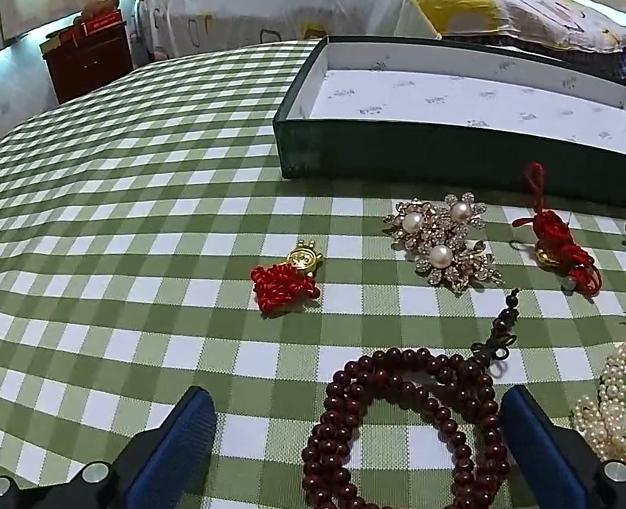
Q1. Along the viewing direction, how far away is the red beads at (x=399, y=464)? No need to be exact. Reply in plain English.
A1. The red beads at (x=399, y=464) sits 10 centimeters from the camera.

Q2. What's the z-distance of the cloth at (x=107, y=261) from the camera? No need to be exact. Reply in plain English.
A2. The cloth at (x=107, y=261) lies at roughly 18 centimeters from the camera.

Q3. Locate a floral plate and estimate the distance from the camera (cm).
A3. I don't see a floral plate.

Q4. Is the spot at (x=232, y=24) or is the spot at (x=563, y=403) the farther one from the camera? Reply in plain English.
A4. Given the spot at (x=232, y=24) and the spot at (x=563, y=403), the farther one from the lens is the spot at (x=232, y=24).

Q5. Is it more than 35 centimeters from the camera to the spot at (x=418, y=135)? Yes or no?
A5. no

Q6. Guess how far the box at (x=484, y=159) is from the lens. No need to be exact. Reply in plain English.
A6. The depth of the box at (x=484, y=159) is 18 centimeters.

